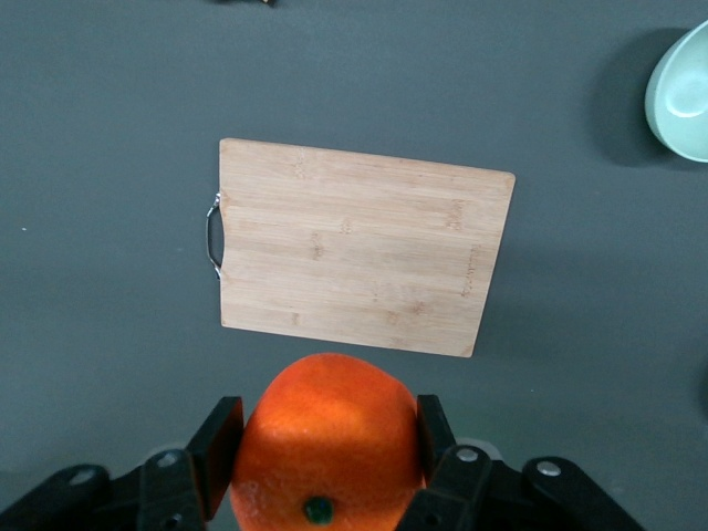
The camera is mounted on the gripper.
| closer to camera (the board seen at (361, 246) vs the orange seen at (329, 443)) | The orange |
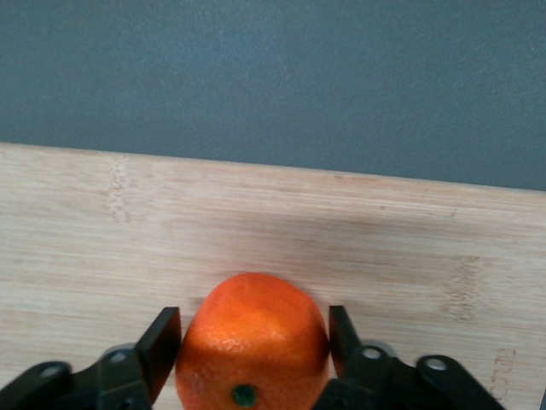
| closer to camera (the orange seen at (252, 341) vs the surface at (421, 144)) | The orange seen at (252, 341) |
